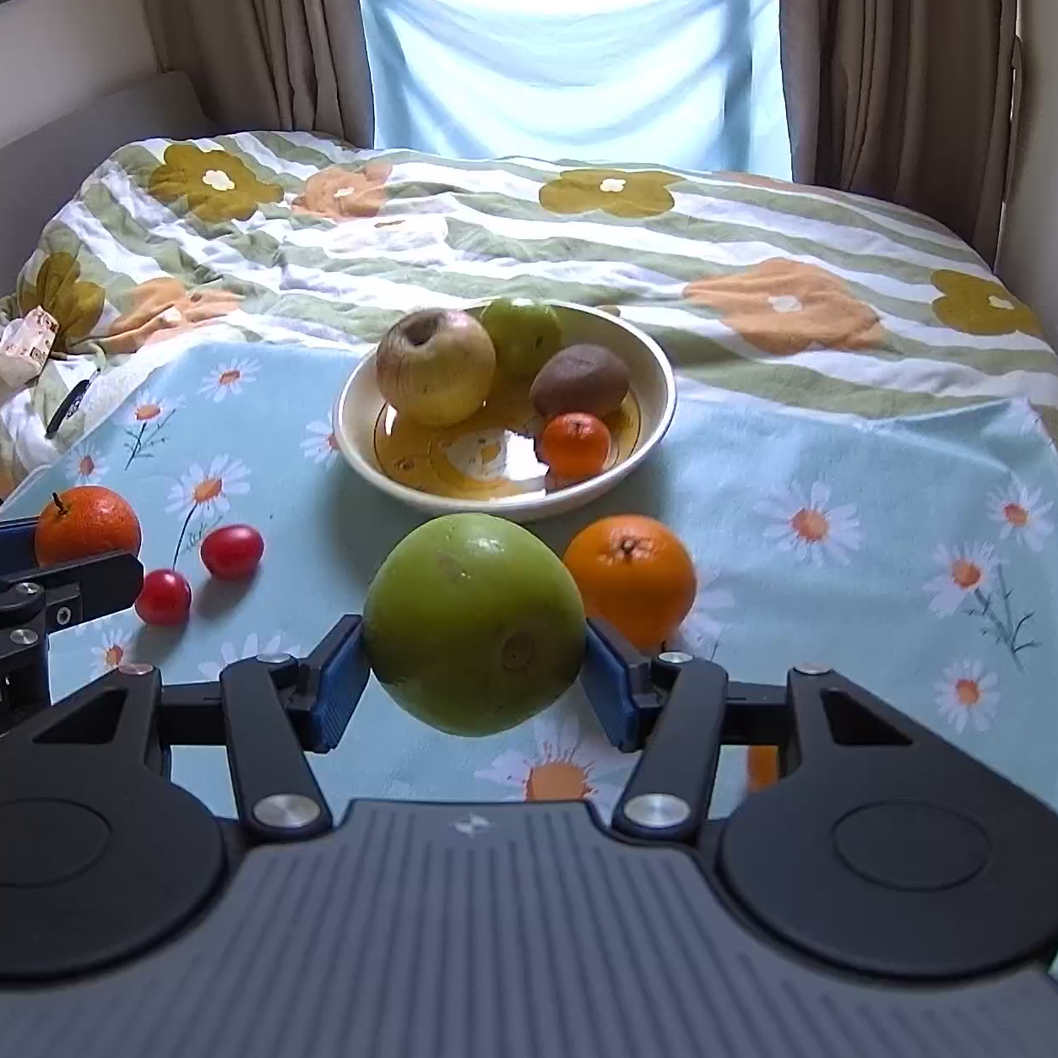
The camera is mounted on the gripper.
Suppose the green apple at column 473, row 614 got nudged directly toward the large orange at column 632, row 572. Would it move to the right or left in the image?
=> right
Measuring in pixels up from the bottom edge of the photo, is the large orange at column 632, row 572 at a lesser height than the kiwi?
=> yes
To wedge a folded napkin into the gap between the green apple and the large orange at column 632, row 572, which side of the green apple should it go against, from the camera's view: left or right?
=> right
